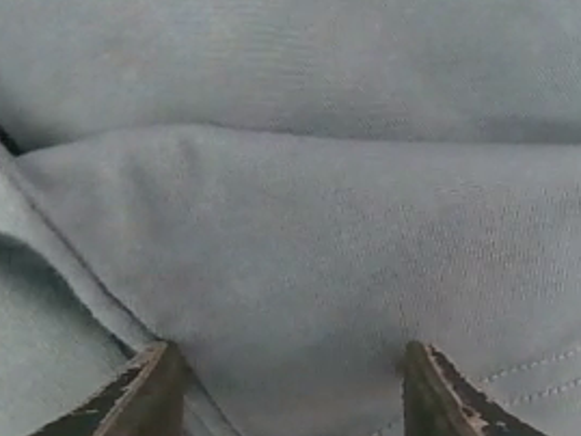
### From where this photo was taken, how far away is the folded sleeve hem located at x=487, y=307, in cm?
15.2

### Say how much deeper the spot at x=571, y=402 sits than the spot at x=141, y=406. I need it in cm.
4.2

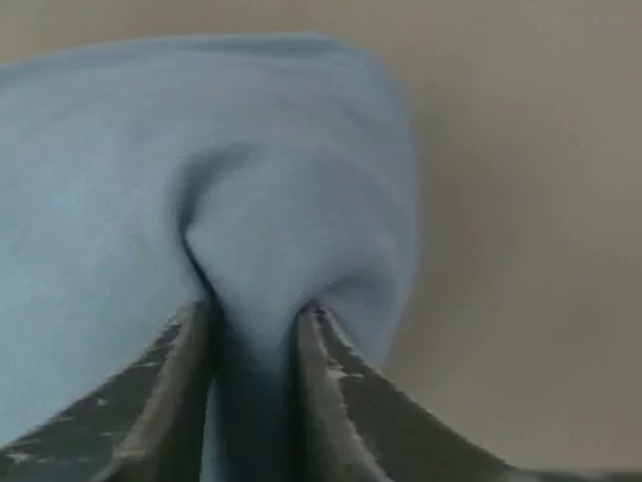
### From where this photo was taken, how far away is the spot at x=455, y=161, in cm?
42.8

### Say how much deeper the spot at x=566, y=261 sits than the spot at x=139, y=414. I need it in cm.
32.6

